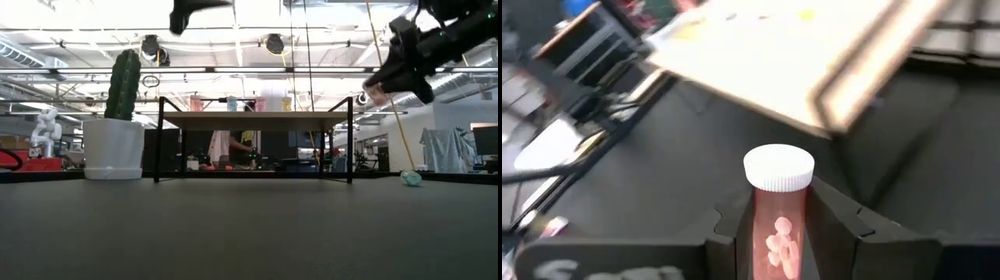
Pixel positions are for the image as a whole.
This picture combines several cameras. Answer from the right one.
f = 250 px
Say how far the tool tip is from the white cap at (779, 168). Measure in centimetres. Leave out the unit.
2.0
